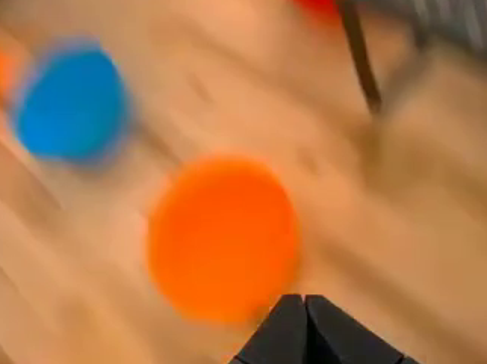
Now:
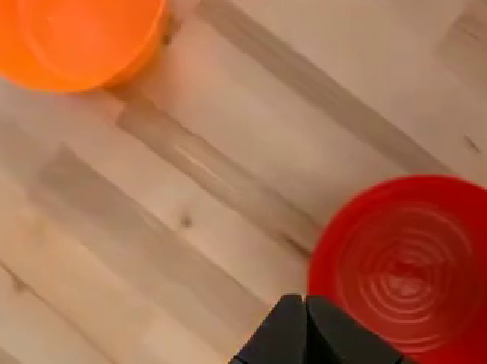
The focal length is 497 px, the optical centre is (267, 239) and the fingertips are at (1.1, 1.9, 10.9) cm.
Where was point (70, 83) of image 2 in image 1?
[218, 313]
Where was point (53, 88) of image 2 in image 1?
[207, 314]
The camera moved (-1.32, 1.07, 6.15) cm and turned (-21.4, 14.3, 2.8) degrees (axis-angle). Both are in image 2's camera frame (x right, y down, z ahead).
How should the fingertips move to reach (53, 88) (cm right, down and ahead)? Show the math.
Same point in image 1: (207, 314)
Lens distortion: small
Corrected for the turn = (207, 314) rotated by (21.4, -14.3, -2.8) degrees = (71, 130)
Disparity in y = 130 - 88 = 42 px
Pixels from centre = 130 - 239 = -109 px
Depth = (focal length * move down - pixels from centre * move ahead) / disparity = (497 * 1.07 - (-109) * 6.15) / 42 = (531.79 - (-670.35)) / 42 = 1202.14 / 42 = 28.6 cm
Right of the camera = (x - centre x) * depth / focal length = (53 - 267) * 28.6 / 497 = -12.3 cm
Down from the camera = (y - centre y) * depth / focal length = (88 - 239) * 28.6 / 497 = -8.7 cm
Offset = (right, down, depth) - fingertips = (-12.3, -8.7, 28.6) - (1.1, 1.9, 10.9) = (-13.4, -10.6, 17.7) cm
Between the fingers? no
